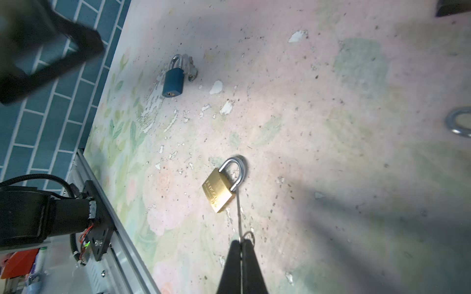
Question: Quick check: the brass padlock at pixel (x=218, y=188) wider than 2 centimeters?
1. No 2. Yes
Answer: 2.

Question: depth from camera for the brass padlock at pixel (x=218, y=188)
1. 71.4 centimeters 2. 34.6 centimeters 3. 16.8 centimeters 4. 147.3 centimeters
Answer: 3.

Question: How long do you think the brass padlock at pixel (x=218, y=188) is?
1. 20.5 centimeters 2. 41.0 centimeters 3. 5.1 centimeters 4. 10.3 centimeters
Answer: 3.

